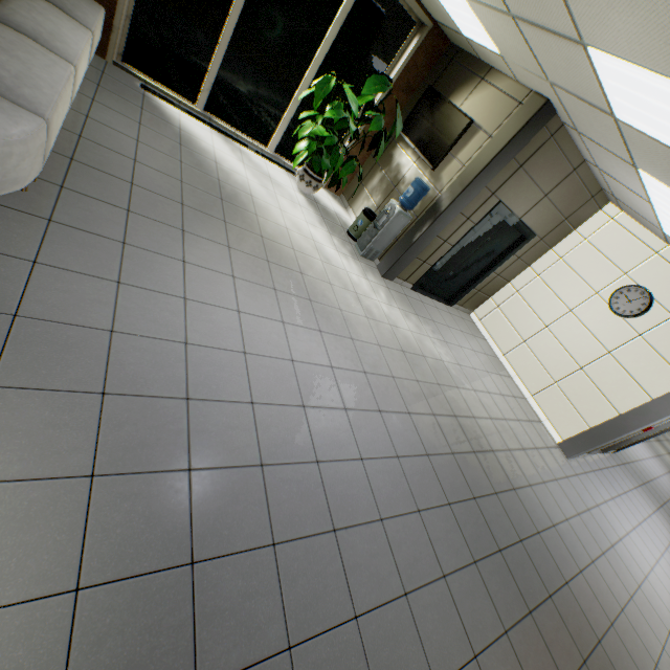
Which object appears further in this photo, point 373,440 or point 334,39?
point 334,39

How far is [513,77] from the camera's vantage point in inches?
188

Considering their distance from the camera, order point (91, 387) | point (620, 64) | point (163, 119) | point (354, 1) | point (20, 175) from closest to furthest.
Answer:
point (91, 387) → point (20, 175) → point (620, 64) → point (163, 119) → point (354, 1)

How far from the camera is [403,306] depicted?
5871mm

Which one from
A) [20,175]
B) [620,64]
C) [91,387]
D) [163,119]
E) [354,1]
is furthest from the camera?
[354,1]

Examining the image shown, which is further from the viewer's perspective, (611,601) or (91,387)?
(611,601)

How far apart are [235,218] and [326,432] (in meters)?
2.97

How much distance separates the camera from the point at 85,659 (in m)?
1.39

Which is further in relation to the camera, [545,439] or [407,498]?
[545,439]

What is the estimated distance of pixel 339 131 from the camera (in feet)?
22.1

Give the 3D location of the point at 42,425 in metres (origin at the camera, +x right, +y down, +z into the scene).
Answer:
(-1.56, 0.48, 1.79)

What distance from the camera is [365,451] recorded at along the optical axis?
311cm

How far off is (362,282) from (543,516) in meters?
4.06

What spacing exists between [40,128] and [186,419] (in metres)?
2.28

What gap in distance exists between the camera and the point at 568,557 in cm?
406

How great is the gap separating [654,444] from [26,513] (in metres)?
16.9

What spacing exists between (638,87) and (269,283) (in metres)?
3.59

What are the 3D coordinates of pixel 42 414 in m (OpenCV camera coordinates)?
(-1.59, 0.43, 1.82)

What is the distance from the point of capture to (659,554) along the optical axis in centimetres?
583

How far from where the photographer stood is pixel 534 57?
364 centimetres

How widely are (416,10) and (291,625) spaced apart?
7869mm

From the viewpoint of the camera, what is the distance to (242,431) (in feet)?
8.11

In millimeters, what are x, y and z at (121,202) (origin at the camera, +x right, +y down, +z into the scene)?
(-2048, -1273, 3221)
